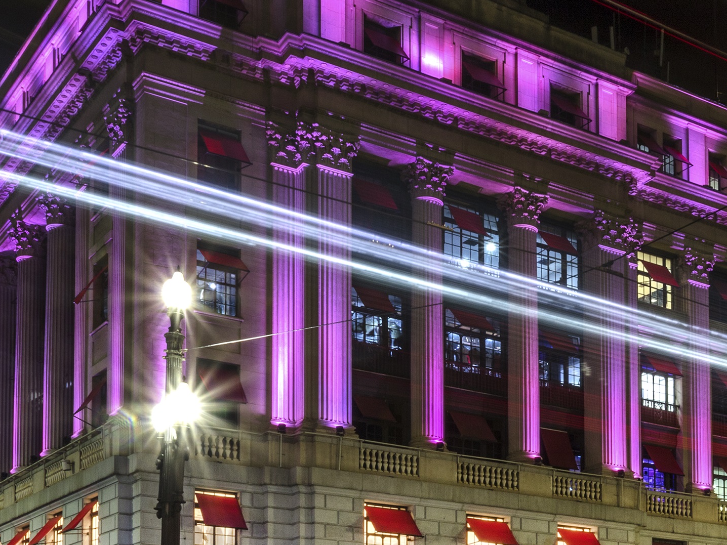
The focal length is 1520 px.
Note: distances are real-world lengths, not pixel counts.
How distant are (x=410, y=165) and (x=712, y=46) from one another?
17.2m

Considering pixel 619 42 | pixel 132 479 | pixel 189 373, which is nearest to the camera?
pixel 189 373

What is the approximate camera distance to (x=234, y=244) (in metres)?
42.1

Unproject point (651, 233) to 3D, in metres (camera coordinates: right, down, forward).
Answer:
(9.68, -1.33, 50.53)

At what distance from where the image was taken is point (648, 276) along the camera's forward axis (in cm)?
5087

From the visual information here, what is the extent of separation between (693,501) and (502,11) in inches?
681

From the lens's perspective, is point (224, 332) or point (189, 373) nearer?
point (189, 373)

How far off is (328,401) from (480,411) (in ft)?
19.5

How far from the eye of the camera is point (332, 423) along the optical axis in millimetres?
41677

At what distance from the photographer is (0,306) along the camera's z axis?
54858 millimetres

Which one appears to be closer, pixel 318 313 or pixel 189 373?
pixel 189 373

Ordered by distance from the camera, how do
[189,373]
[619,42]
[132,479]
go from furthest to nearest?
[619,42]
[132,479]
[189,373]

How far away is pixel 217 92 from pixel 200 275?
16.5 feet

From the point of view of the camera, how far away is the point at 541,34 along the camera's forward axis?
48177 mm

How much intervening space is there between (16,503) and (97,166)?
12345 millimetres

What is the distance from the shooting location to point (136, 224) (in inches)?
1614

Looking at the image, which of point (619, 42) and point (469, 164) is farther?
point (619, 42)

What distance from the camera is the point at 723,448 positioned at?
5197 cm

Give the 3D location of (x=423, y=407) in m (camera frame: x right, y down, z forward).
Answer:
(1.73, 3.88, 43.84)

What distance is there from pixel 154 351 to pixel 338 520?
258 inches

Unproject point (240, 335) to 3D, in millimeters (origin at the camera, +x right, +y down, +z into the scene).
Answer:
(-3247, 1681, 41516)

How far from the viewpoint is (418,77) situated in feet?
144

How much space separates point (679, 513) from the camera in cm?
4935
